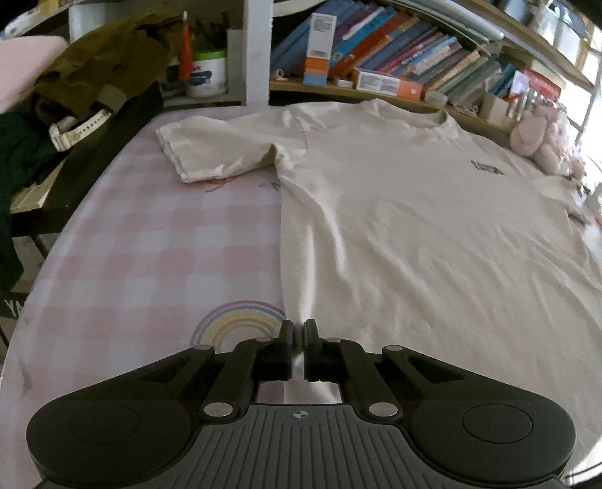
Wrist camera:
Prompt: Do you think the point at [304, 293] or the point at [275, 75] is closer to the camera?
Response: The point at [304, 293].

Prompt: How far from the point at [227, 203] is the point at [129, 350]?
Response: 15.1 cm.

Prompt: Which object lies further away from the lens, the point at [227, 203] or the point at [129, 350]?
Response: The point at [227, 203].

